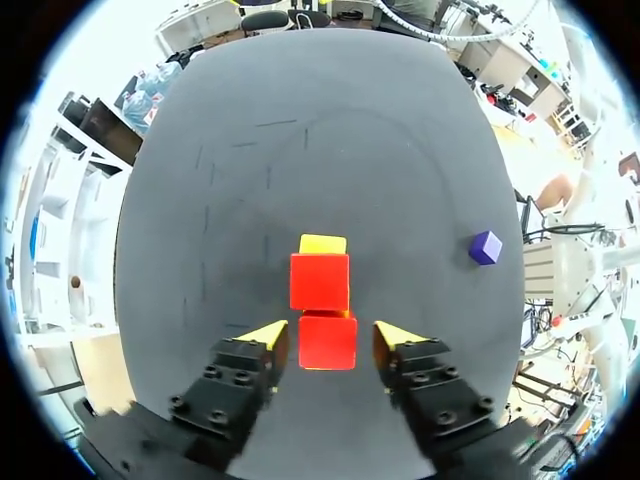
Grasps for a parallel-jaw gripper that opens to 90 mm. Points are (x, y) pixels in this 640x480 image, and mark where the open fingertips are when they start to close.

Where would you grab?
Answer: [[463, 232], [497, 261]]

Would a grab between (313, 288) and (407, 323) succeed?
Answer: No

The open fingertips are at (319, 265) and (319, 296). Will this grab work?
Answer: No

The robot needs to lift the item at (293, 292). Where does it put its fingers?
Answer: [[281, 280], [360, 280]]

